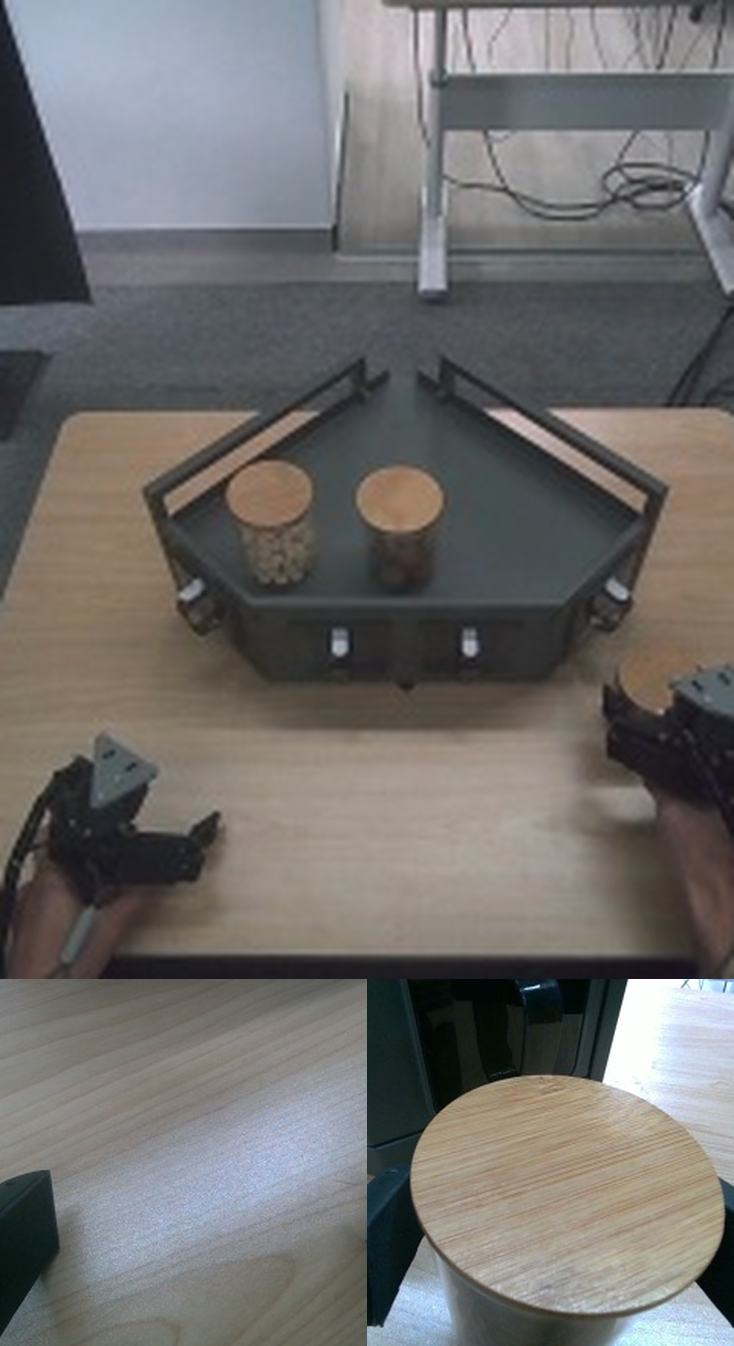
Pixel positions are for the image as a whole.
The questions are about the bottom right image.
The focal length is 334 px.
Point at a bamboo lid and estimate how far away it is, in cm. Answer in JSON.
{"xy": [566, 1193], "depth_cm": 5.3}
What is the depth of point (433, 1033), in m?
0.103
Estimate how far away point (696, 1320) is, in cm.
10.7
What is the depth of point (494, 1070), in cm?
12.7
